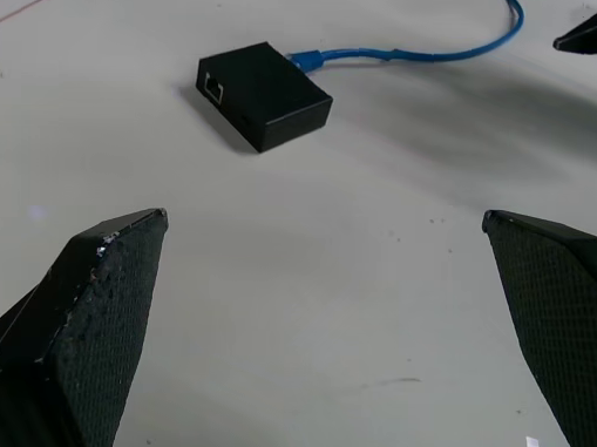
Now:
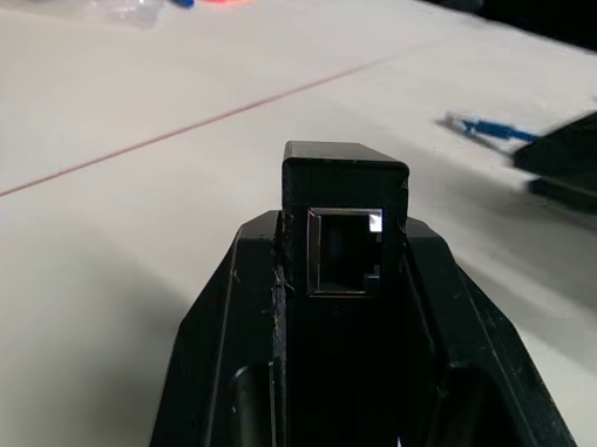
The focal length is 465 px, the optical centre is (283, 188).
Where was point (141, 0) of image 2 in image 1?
out of view
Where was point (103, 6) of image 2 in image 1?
out of view
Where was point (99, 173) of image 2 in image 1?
[47, 18]
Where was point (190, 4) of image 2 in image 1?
out of view
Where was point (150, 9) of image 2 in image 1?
out of view
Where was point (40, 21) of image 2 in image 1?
out of view
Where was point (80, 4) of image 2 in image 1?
out of view
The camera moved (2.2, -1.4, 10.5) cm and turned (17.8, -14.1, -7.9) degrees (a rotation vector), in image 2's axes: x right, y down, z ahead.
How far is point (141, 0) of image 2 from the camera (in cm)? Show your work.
In image 1: out of view, so can't triangulate
Depth ≈ 37.2 cm
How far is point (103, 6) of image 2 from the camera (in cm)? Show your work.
In image 1: out of view, so can't triangulate
Depth ≈ 35.2 cm
